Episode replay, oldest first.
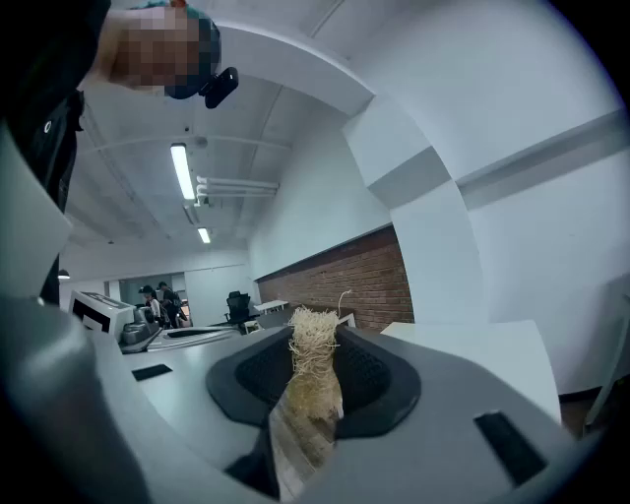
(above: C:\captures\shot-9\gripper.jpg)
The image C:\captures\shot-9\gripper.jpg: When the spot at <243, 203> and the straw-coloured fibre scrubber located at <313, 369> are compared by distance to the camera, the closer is the straw-coloured fibre scrubber located at <313, 369>.
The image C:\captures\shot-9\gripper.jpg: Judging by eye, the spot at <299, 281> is 7.4 ft from the camera.
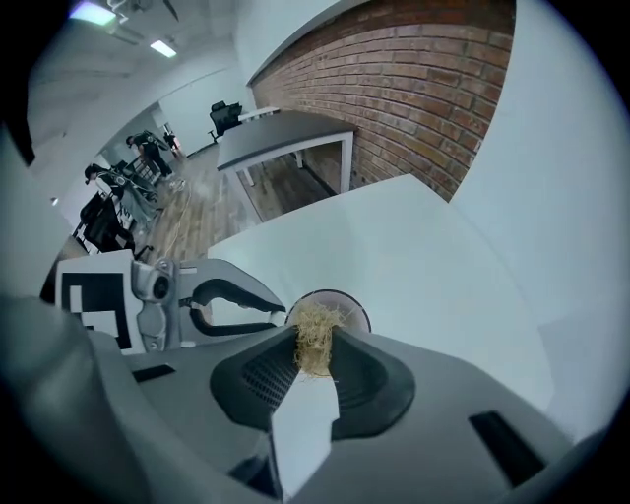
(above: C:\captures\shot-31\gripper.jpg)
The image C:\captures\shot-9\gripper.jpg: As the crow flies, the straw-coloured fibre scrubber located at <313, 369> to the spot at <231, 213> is 13.2 ft.
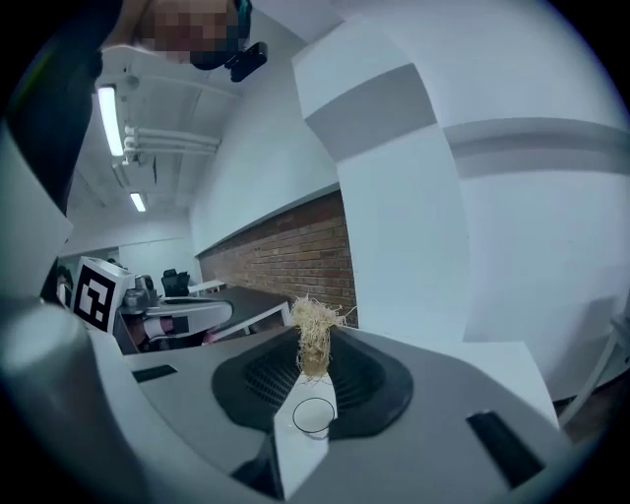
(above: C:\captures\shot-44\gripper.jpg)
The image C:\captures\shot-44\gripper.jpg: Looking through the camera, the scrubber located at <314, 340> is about 0.3 ft away.
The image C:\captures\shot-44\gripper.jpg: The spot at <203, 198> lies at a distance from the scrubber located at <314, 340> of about 9.6 ft.
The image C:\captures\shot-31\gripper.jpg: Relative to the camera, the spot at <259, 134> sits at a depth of 2.5 ft.
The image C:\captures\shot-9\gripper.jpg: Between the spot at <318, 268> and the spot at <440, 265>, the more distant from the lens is the spot at <318, 268>.
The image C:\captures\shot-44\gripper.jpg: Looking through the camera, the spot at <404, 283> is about 1.5 ft away.
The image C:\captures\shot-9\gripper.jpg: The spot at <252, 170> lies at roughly 7.1 ft from the camera.
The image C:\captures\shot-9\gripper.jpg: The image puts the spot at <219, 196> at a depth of 6.6 ft.
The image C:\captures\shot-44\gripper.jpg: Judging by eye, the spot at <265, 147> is 2.9 ft from the camera.
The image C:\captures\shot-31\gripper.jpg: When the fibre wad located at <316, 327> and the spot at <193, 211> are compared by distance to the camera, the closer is the fibre wad located at <316, 327>.
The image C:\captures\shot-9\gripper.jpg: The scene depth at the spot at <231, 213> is 10.8 ft.
